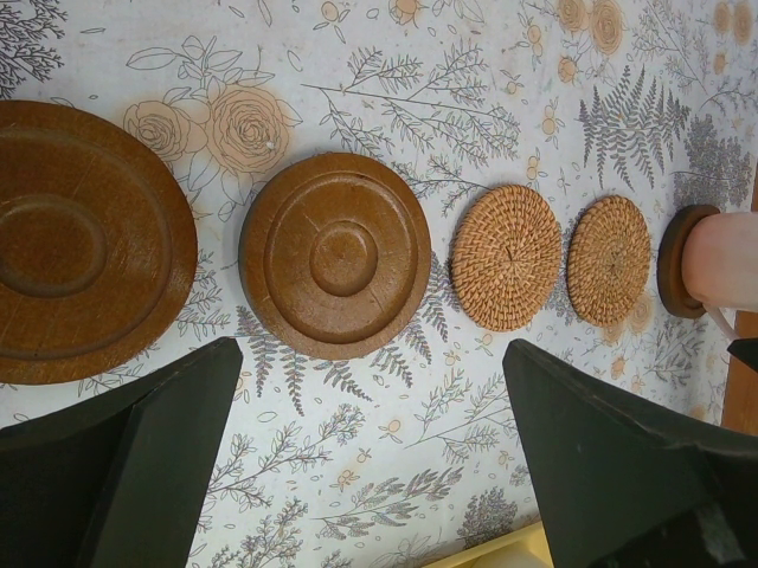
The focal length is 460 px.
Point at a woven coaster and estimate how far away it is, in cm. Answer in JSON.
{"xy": [506, 255], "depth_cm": 30.8}
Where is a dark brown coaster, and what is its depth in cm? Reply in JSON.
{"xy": [678, 301], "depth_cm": 42.3}
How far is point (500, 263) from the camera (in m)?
0.31
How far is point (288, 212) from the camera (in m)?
0.23
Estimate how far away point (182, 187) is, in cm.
20.8
